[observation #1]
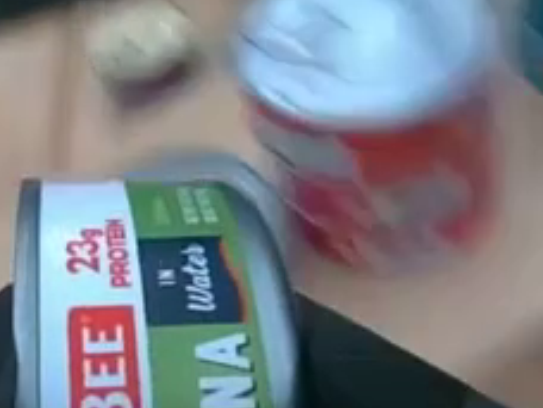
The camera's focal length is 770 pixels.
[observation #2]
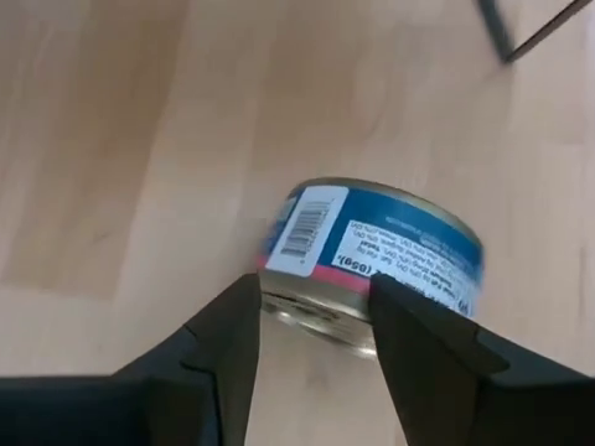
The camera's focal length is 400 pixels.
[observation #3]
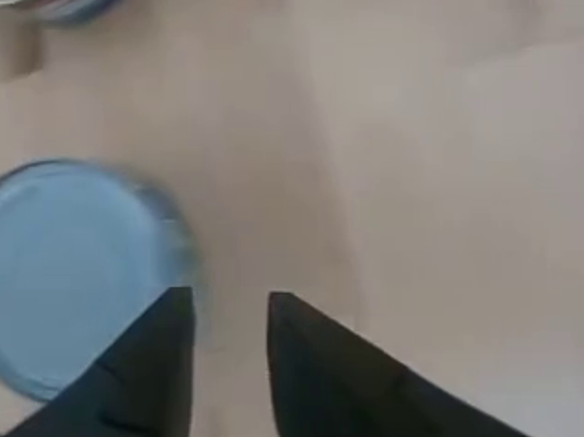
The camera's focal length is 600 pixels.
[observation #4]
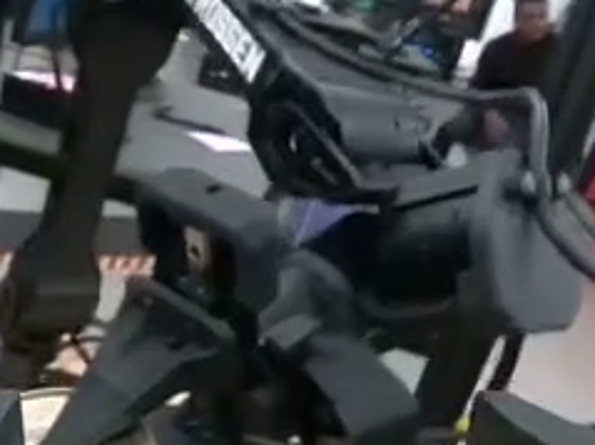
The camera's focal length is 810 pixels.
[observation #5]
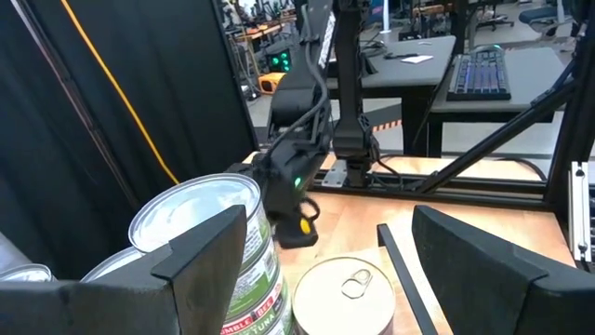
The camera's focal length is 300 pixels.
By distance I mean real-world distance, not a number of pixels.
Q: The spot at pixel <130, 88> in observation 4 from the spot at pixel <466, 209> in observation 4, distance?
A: 32.7cm
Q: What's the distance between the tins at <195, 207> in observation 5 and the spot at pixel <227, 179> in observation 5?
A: 3.1cm
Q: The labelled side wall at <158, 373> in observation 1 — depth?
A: 8.1cm
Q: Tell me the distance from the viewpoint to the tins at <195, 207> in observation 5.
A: 19.9cm
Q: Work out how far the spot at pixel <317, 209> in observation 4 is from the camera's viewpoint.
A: 36.8cm
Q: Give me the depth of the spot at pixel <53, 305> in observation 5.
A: 3.5cm
